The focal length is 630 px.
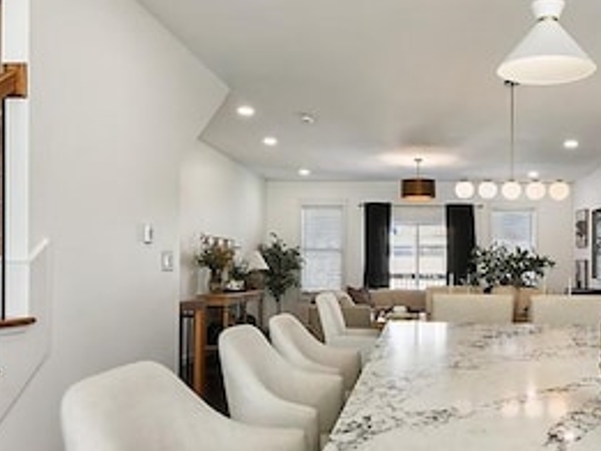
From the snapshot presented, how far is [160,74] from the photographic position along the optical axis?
4.32 metres

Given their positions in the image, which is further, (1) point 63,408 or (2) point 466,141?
(2) point 466,141

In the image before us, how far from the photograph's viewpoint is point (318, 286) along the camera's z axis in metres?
10.4

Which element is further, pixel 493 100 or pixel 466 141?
pixel 466 141

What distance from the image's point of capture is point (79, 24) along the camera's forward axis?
11.2 ft

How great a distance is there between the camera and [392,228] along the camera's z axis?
33.9 feet

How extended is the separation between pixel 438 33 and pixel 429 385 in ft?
10.3

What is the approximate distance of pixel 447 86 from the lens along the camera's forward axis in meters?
5.18

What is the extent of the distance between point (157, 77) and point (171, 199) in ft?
2.55

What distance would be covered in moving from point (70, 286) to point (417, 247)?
7647 mm

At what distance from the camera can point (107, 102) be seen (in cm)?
368

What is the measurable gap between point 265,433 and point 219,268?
6326mm

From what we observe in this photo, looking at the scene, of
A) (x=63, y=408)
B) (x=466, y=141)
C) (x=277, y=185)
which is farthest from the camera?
(x=277, y=185)

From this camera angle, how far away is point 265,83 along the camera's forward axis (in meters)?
5.43

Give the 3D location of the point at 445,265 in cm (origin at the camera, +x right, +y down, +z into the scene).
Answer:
(244, 67, 1014)

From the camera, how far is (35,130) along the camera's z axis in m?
3.06

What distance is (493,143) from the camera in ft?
23.8

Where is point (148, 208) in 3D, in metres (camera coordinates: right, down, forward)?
(-0.87, -0.08, 4.15)

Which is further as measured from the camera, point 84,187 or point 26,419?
point 84,187

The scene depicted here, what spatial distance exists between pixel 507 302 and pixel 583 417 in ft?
9.64

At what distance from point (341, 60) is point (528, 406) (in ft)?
12.7

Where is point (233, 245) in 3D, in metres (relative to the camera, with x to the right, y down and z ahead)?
(-0.81, 0.30, 8.95)

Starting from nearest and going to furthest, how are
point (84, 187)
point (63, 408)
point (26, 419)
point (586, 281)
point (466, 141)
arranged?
point (63, 408) → point (26, 419) → point (84, 187) → point (466, 141) → point (586, 281)
